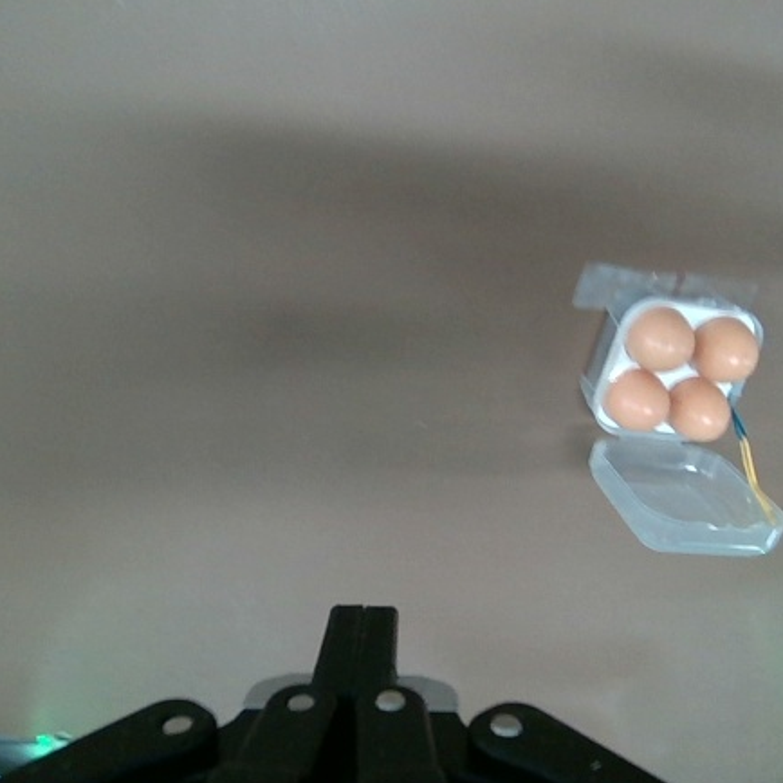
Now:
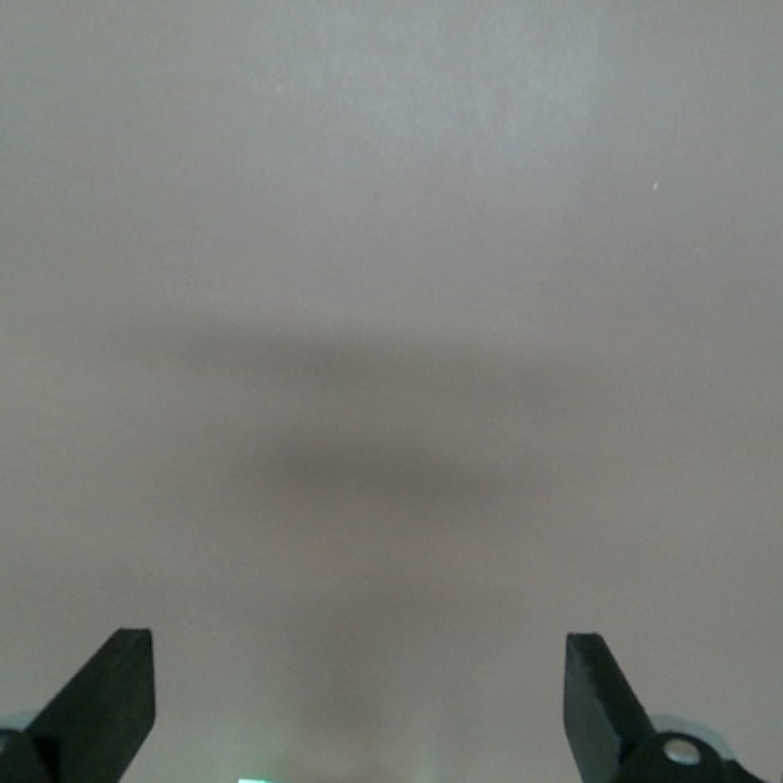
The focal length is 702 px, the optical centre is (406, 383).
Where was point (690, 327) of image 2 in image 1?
[212, 202]
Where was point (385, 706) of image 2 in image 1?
out of view
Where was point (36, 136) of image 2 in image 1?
out of view
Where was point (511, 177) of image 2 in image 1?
out of view
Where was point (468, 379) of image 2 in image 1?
out of view
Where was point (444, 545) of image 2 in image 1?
out of view
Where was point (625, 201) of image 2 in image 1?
[77, 25]
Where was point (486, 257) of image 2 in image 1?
out of view
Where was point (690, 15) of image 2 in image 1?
out of view
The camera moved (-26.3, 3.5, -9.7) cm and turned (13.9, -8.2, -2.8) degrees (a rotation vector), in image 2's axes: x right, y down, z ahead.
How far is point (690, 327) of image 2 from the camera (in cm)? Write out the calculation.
Match in image 1: (212, 202)
Lens distortion: small
Corrected for the turn = (212, 202) rotated by (-13.9, 8.2, 2.8) degrees = (326, 373)
Shift in x = 326 - 690 = -364 px
Pixels from centre = 326 - 406 = -80 px
Depth = (focal length * move right - pixels from centre * move ahead) / shift = (702 * (-26.3) - (-80) * (-9.7)) / (-364) = (-18462.6 - 776) / (-364) = -19238.6 / (-364) = 52.9 cm
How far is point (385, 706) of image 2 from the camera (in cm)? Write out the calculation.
Match in image 1: out of view, so can't triangulate
Estimated depth ≈ 61.3 cm
